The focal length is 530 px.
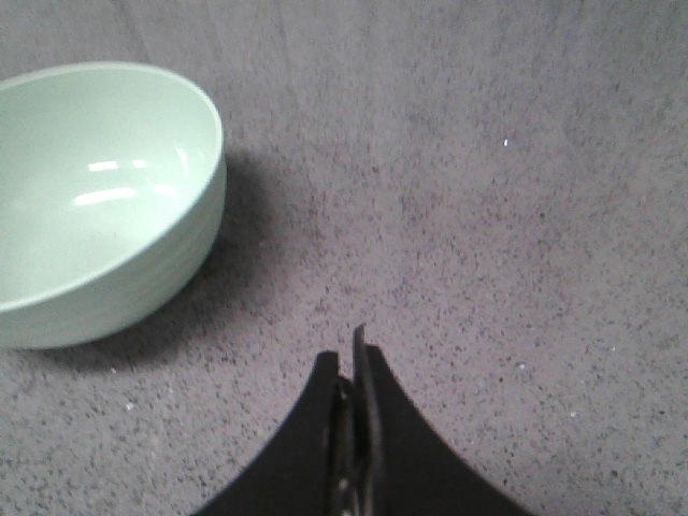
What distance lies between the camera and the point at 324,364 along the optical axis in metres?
0.105

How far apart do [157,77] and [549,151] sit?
0.945 feet

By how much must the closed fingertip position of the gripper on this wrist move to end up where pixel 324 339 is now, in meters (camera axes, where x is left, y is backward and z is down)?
(0.013, -0.199, 0.024)

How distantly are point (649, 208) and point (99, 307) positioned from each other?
349 millimetres

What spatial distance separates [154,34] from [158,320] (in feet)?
1.219

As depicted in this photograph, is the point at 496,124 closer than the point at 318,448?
No

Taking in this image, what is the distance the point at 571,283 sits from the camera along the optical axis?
0.330m

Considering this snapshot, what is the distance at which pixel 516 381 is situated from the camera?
292mm

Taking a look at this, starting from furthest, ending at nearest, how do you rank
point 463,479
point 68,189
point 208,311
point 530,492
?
point 68,189
point 208,311
point 530,492
point 463,479

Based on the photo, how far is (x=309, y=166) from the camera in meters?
0.416

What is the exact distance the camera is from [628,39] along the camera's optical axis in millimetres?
502

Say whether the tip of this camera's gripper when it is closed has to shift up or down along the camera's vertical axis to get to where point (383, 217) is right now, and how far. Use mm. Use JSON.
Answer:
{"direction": "up", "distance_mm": 52}

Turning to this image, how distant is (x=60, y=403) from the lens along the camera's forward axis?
0.301 meters

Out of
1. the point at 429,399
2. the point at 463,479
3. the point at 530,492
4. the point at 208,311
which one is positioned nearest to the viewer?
the point at 463,479

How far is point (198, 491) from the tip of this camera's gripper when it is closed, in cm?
19.0

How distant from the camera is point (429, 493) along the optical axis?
0.211 feet

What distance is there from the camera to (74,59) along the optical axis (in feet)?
1.791

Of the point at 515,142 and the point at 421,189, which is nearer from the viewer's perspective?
the point at 421,189

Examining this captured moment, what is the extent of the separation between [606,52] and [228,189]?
0.367 m

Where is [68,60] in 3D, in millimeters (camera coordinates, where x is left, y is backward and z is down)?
(279, -547, -189)

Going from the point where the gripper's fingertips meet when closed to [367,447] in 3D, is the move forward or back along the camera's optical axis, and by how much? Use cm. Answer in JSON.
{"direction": "back", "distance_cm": 3.3}

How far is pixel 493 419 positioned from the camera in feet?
0.914

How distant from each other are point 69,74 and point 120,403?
21.5cm

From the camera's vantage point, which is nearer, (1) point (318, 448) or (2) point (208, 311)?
(1) point (318, 448)

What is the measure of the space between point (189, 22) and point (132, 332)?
1.292 feet

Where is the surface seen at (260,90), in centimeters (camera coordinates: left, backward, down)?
(7.3, -48.8, -14.2)

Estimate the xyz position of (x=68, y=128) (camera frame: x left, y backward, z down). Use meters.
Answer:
(0.188, -0.369, -0.081)
